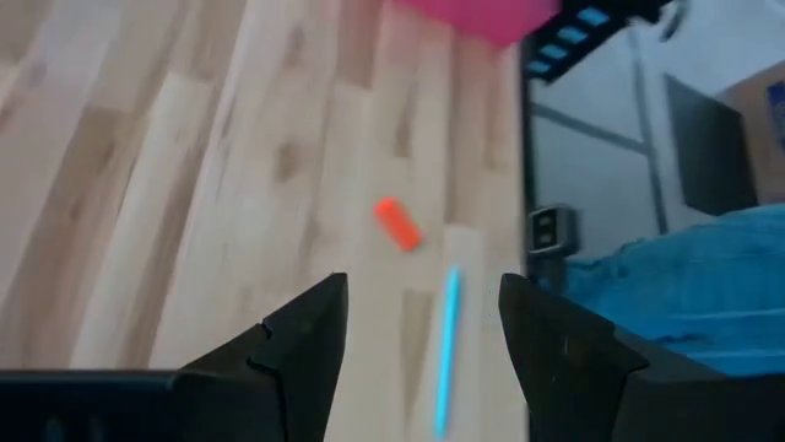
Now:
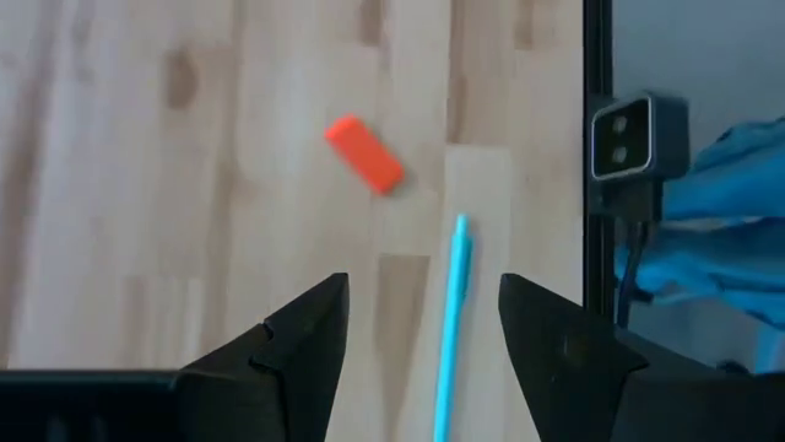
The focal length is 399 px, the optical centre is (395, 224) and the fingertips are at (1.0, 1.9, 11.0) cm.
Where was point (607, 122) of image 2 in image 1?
[537, 218]
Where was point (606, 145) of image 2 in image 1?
[537, 232]
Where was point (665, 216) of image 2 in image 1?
[569, 284]
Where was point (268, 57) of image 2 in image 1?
[340, 155]
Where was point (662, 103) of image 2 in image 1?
[565, 211]
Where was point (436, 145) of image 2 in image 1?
[438, 223]
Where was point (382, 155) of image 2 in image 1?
[408, 225]
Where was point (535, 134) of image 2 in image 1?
[494, 223]
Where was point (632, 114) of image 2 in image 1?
[551, 215]
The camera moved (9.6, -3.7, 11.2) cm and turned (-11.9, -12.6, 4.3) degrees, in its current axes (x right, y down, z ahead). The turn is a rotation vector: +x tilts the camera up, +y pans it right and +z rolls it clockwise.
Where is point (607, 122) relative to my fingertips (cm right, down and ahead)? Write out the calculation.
In image 1: (537, 218)
Lens distortion: small
With the camera's turn undone = (537, 218) rotated by (11.9, 12.6, -4.3) degrees = (648, 112)
Disparity in x = 648 − 607 = 41 px
Pixels from centre = 648 − 395 = 253 px
Depth = (focal length × move right − pixels from centre × move ahead) ÷ disparity = (399 × 9.6 − 253 × 11.2) ÷ 41 = (3830.4 − 2833.6) ÷ 41 = 996.8 ÷ 41 = 24.3 cm
Right of the camera = (x − centre x) × depth ÷ focal length = (607 − 395) × 24.3 ÷ 399 = 12.9 cm
Down from the camera = (y − centre y) × depth ÷ focal length = (122 − 224) × 24.3 ÷ 399 = -6.2 cm
From the fingertips = (right, down, depth) − fingertips = (12.9, -6.2, 24.3) − (1.0, 1.9, 11.0) = (11.9, -8.1, 13.3) cm
Between the fingers? no
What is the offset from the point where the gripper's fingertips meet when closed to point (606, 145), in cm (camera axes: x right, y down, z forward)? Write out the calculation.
In image 1: (537, 232)
Lens distortion: small
With the camera's turn undone = (537, 232) rotated by (11.9, 12.6, -4.3) degrees = (648, 128)
Disparity in x = 648 − 606 = 42 px
Pixels from centre = 648 − 395 = 253 px
Depth = (focal length × move right − pixels from centre × move ahead) ÷ disparity = (399 × 9.6 − 253 × 11.2) ÷ 42 = (3830.4 − 2833.6) ÷ 42 = 996.8 ÷ 42 = 23.7 cm
Right of the camera = (x − centre x) × depth ÷ focal length = (606 − 395) × 23.7 ÷ 399 = 12.5 cm
Down from the camera = (y − centre y) × depth ÷ focal length = (145 − 224) × 23.7 ÷ 399 = -4.7 cm
From the fingertips = (right, down, depth) − fingertips = (12.5, -4.7, 23.7) − (1.0, 1.9, 11.0) = (11.5, -6.6, 12.7) cm
Between the fingers? no
